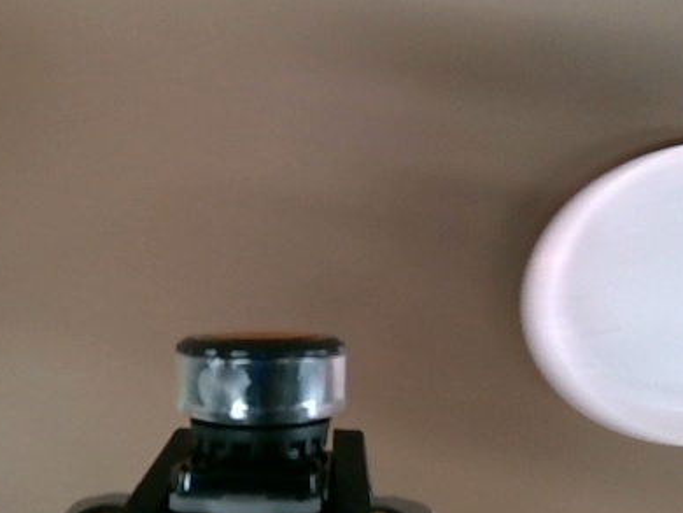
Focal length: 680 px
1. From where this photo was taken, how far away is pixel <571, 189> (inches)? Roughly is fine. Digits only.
15
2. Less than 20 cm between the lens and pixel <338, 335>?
no
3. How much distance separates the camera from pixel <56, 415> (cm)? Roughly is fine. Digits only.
55
